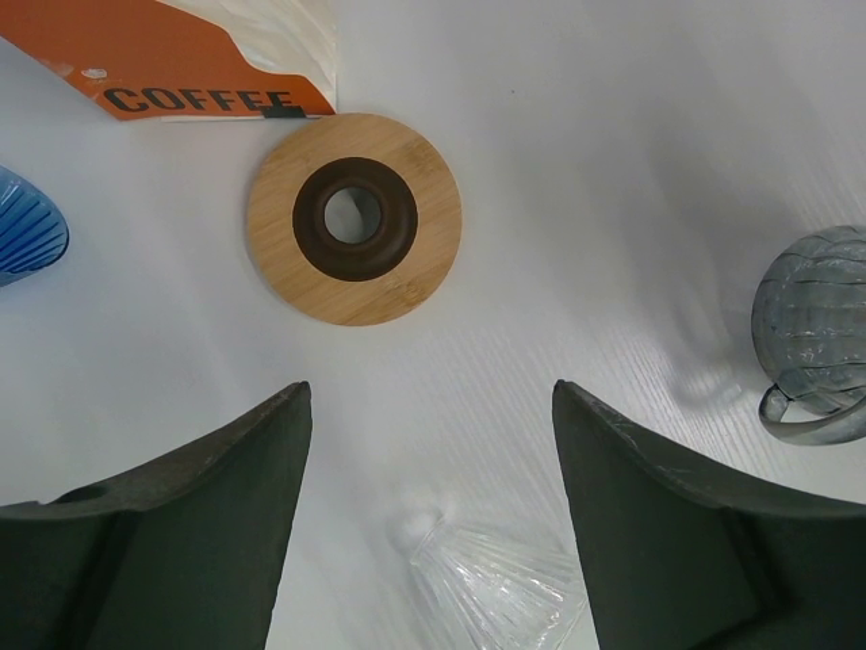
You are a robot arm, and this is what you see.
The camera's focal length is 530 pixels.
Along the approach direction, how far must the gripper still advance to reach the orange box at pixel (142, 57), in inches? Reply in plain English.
Something like 7 inches.
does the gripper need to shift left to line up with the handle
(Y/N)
N.
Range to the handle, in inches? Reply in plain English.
That's 9 inches.
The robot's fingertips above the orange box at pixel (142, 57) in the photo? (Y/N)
N.
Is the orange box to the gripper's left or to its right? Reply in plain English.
I'm going with left.
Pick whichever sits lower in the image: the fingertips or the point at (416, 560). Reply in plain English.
The point at (416, 560) is lower in the image.
